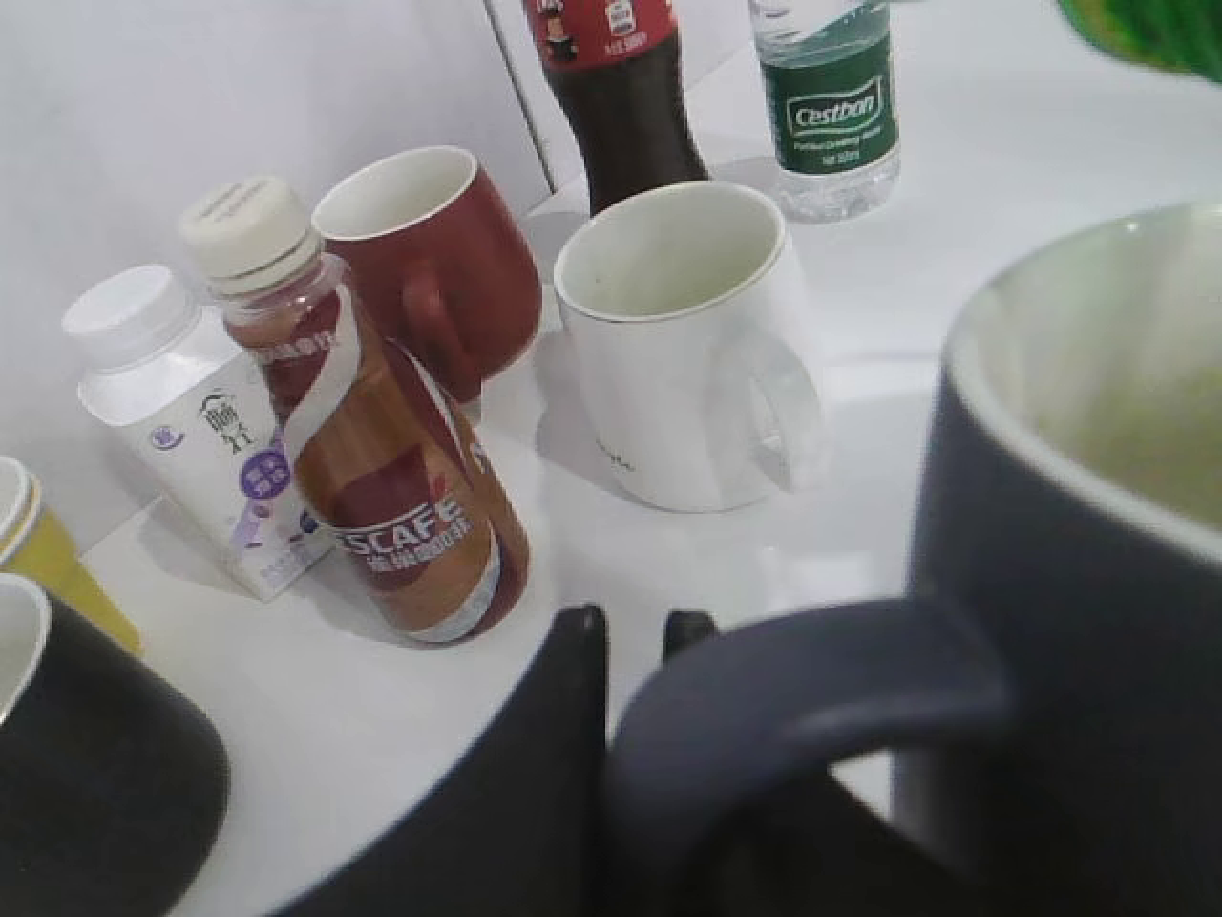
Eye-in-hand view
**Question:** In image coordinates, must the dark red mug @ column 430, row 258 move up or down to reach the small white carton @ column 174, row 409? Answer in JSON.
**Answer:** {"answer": "down"}

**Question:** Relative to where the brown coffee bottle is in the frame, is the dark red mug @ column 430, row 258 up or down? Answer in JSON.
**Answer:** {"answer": "up"}

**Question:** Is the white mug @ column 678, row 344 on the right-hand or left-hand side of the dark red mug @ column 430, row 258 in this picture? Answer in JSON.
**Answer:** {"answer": "right"}

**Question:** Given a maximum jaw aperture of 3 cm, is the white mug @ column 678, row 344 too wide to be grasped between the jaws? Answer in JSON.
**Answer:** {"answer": true}

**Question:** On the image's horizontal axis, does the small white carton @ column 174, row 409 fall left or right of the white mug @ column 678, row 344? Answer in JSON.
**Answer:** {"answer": "left"}

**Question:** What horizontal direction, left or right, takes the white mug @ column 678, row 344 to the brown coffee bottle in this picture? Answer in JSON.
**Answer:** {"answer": "left"}

